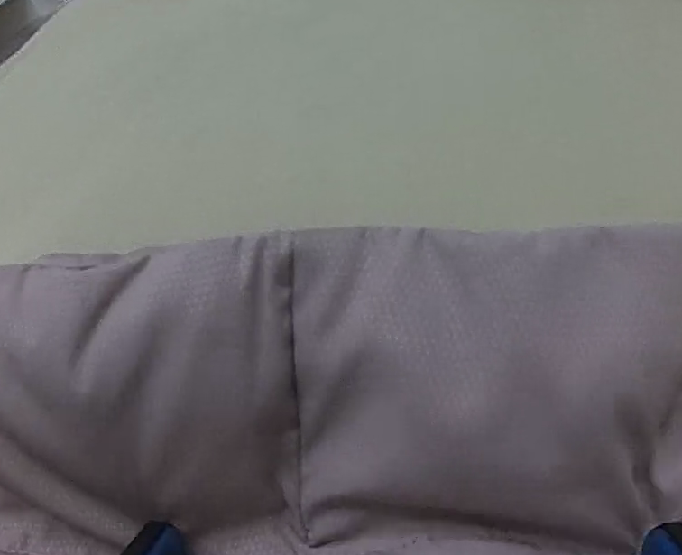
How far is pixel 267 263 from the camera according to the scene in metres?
0.128

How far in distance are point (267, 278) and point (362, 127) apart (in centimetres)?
17.5

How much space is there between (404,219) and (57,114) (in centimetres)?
45.3

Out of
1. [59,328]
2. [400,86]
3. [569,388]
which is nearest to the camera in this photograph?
[569,388]

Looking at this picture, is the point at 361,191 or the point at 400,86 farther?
the point at 400,86

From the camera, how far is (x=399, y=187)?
0.778 ft

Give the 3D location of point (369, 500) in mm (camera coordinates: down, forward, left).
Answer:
(48, 113, -6)

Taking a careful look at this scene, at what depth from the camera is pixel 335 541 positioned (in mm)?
116

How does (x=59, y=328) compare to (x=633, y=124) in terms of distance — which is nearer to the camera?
(x=59, y=328)

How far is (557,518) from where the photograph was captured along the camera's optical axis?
10.5 cm

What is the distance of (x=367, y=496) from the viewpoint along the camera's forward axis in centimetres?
11.3

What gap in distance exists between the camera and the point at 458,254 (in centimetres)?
12.5

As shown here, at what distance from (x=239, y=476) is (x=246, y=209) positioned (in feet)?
0.527

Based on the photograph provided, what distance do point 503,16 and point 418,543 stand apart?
1.138ft

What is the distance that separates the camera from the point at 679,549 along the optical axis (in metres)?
0.082

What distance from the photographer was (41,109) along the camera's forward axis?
21.55 inches

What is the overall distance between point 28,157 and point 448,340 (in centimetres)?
47.6

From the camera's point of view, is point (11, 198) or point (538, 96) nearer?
point (538, 96)

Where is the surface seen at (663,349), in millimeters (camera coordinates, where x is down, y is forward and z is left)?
(14, 106, -71)

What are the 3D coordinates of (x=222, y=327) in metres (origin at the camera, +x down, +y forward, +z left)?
(0.011, 0.123, 0.027)

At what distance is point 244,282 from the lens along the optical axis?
12.6 cm

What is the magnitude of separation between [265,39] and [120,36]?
33.8cm

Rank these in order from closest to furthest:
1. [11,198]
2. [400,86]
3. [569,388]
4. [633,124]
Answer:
[569,388]
[633,124]
[400,86]
[11,198]
